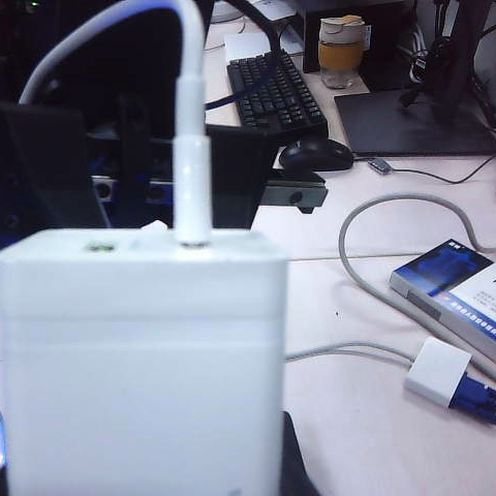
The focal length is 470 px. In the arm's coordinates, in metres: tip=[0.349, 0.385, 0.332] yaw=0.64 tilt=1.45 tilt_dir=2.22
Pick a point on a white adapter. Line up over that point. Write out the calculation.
White adapter: pixel (143, 345)
Going straight down, the gripper lands at: (156, 429)
Error right in the image ≈ 0.003 m
Error up in the image ≈ -0.006 m (as if seen from straight overhead; perspective puts the point's pixel above the landing spot)
Image right, in the arm's axes = (cos(yaw), sin(yaw)) = (cos(0.64), sin(0.64)) = (0.802, 0.597)
Image up, in the arm's axes = (-sin(yaw), cos(yaw)) = (-0.597, 0.802)
Move = error right × image right + error up × image up = 0.003 × (0.802, 0.597) + (-0.006) × (-0.597, 0.802) = (0.006, -0.003) m
Goal = tip + move = (0.349, 0.385) + (0.006, -0.003) = (0.355, 0.382) m
Distance to move = √(0.006² + (-0.003)²) = 0.007 m
Lined up already (within 0.02 m)? 0.007 < 0.02, so yes
